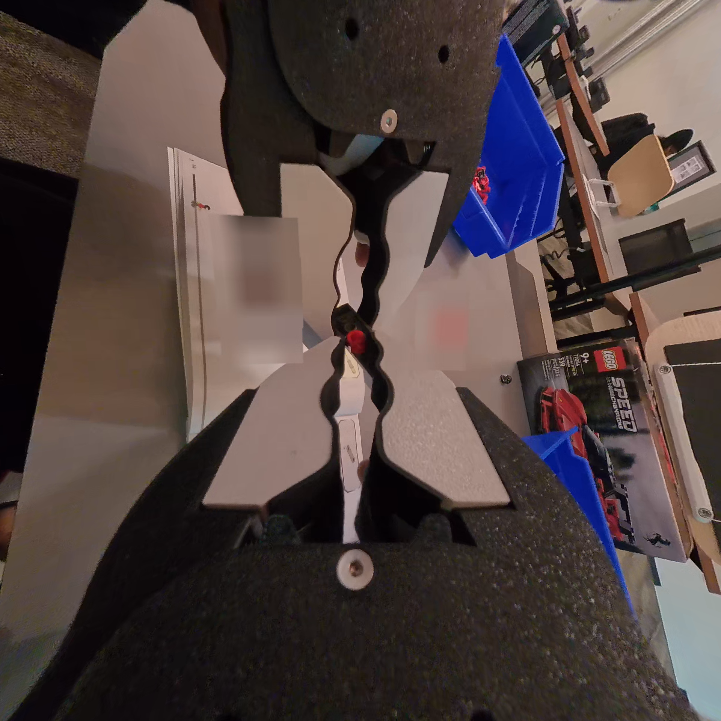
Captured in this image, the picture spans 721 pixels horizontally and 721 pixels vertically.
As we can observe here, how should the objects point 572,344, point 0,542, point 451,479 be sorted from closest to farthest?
1. point 451,479
2. point 0,542
3. point 572,344

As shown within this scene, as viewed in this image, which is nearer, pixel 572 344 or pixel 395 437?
pixel 395 437

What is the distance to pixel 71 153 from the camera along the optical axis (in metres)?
0.757

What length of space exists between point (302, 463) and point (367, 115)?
0.332ft

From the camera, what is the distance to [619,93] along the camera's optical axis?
13.425ft

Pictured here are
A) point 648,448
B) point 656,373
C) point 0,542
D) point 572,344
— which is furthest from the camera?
point 572,344

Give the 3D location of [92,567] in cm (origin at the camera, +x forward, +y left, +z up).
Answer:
(13.7, 12.1, -9.4)

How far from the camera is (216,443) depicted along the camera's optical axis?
0.077 m

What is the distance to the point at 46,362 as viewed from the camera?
0.141m

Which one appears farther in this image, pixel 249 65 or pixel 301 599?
pixel 249 65

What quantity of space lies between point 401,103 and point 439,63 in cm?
1.5

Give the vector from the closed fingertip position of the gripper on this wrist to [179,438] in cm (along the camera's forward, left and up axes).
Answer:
(2.5, 10.0, -5.3)

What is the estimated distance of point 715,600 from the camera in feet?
9.424

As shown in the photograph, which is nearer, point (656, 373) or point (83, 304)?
point (83, 304)

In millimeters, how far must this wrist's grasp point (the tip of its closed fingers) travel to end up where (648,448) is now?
431

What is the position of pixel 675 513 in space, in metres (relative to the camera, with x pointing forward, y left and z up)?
(0.350, -0.364, -0.177)

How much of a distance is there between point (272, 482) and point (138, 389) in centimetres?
13.7

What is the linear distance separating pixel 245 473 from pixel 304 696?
0.041 m

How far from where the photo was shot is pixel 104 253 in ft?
0.538

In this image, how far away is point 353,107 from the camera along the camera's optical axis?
3.48 inches

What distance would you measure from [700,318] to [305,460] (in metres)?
0.625

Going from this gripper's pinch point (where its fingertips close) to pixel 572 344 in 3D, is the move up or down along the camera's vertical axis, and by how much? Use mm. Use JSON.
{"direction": "up", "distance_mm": 86}

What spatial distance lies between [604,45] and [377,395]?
6829 mm

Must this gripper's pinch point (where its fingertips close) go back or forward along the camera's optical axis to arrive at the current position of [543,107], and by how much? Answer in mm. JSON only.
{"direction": "forward", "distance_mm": 4555}

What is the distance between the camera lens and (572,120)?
1.809m

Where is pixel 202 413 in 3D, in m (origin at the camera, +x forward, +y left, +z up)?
(0.172, 0.090, -0.030)

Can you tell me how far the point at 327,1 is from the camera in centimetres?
7.3
